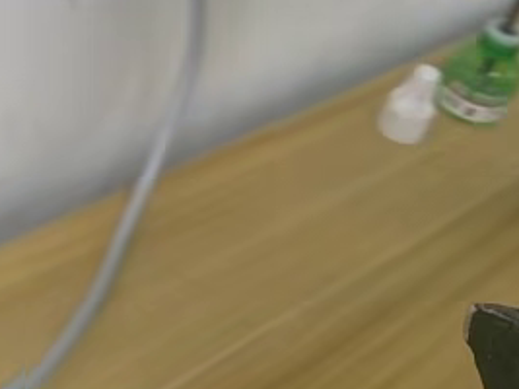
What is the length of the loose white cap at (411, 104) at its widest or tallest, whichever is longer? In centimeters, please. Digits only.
4.1

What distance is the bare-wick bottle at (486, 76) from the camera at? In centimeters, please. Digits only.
41.9

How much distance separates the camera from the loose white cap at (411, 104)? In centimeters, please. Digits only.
40.3

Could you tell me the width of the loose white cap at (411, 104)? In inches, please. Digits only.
1.0

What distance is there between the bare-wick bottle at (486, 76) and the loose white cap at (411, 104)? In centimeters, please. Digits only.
5.4

